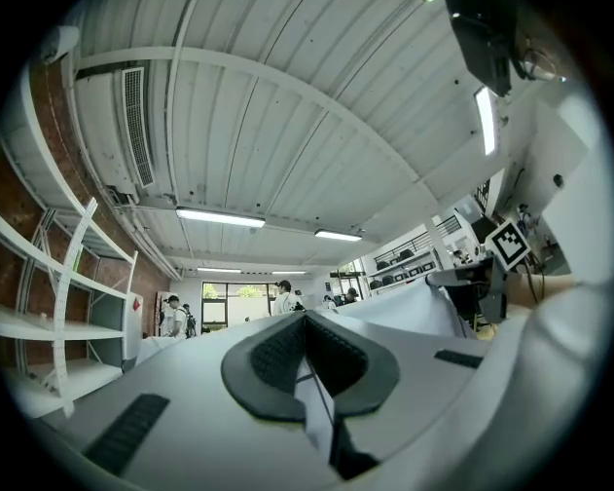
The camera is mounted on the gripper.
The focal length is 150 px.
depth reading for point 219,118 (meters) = 0.98
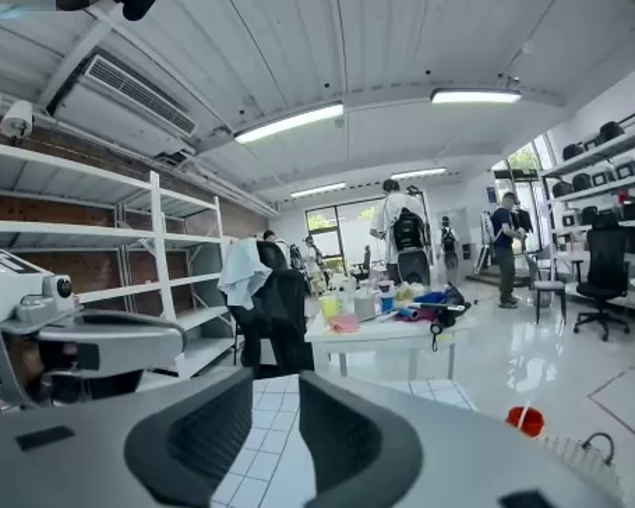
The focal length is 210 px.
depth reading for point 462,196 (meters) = 5.33
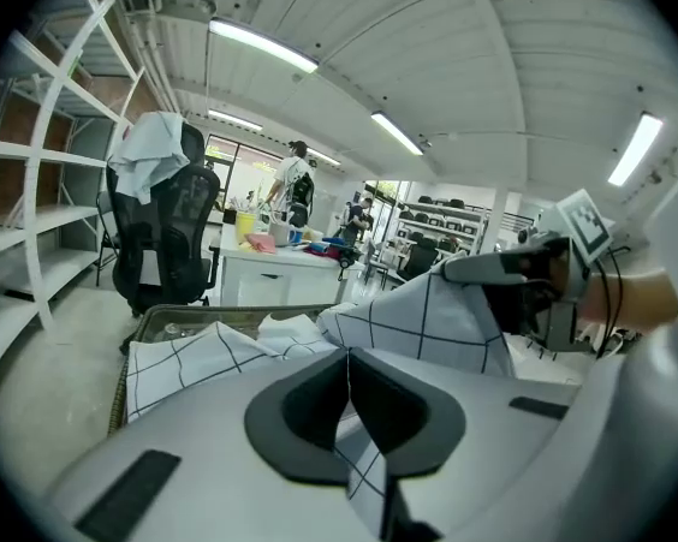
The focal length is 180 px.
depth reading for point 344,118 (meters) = 2.67
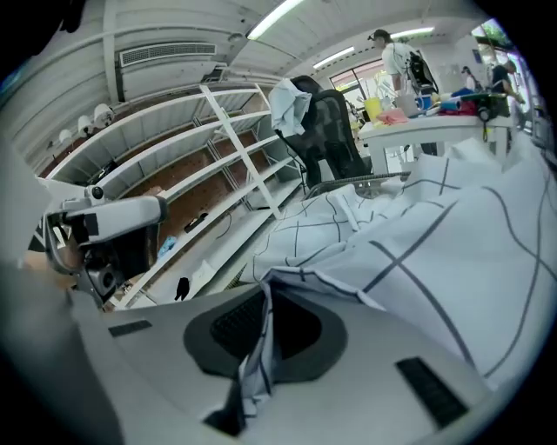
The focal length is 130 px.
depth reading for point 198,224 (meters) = 1.18
